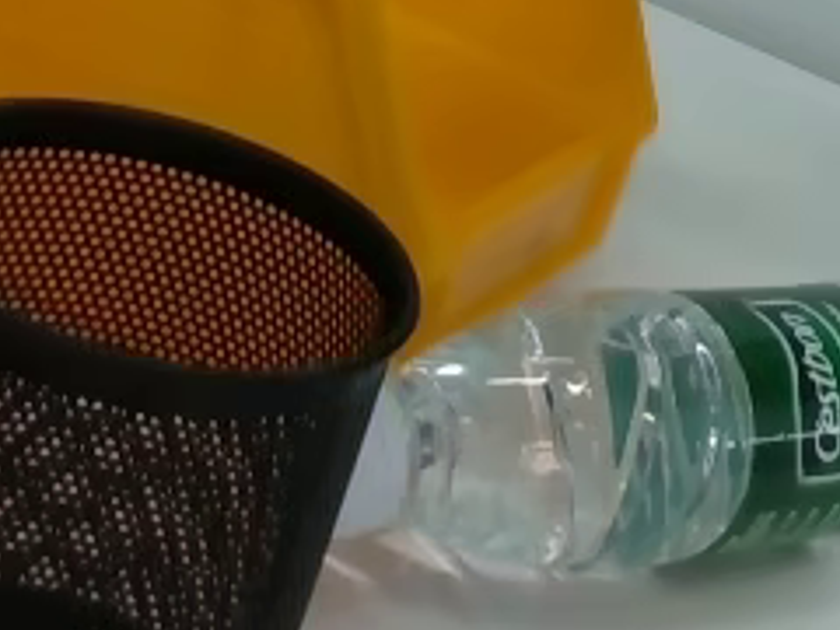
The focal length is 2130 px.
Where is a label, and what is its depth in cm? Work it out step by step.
Pixel: (827, 362)
Edges: (798, 288), (822, 535)
Span in the image = √((822 - 798)² + (535 - 288)²) = 248 px
Physical span ≈ 5.6 cm
Depth = focal length × physical span / span in the image = 2130 × 5.6 / 248 = 48.1 cm
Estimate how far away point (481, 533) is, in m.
0.435
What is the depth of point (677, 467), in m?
0.441
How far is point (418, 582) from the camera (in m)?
0.441
